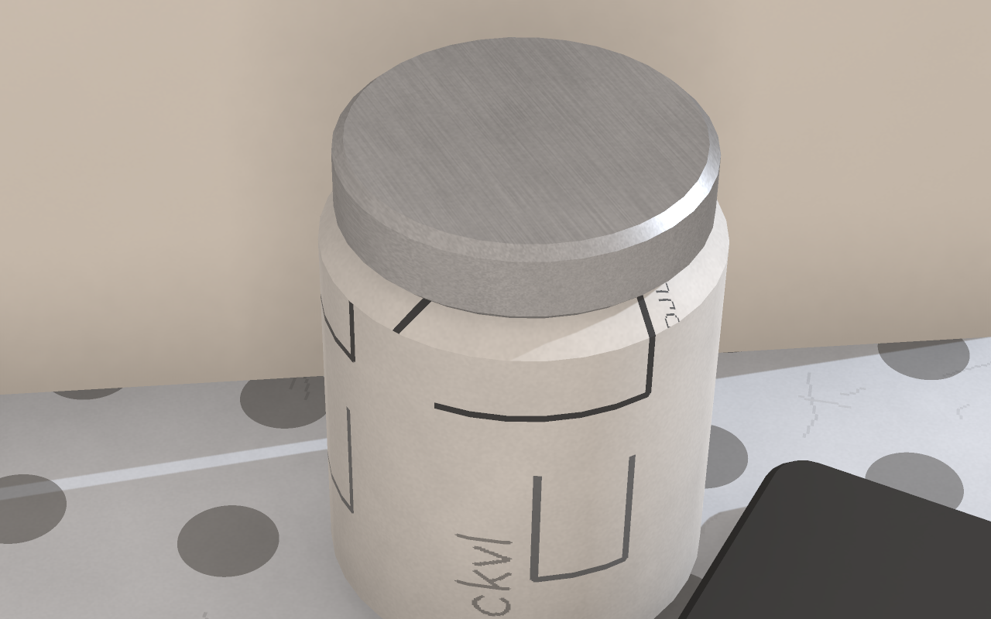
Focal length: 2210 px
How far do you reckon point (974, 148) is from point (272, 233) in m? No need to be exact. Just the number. 0.14
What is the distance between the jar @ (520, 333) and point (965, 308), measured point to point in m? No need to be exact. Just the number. 0.16
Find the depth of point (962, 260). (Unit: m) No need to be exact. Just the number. 0.47
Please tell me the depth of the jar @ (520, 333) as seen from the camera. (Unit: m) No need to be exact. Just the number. 0.36
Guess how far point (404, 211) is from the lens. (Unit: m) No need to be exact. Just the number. 0.35
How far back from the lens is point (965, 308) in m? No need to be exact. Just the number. 0.48
